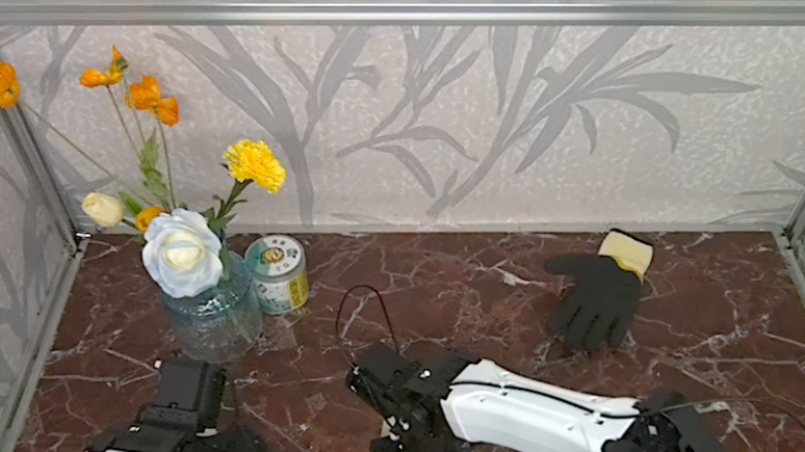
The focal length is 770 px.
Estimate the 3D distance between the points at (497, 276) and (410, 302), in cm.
14.4
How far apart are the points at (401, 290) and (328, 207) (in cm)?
19.7
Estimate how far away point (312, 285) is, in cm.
116.0
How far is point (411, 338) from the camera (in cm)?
110.4
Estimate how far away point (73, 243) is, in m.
1.256
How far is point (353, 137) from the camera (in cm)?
114.2
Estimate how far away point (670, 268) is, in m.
1.190
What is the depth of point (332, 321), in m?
1.125
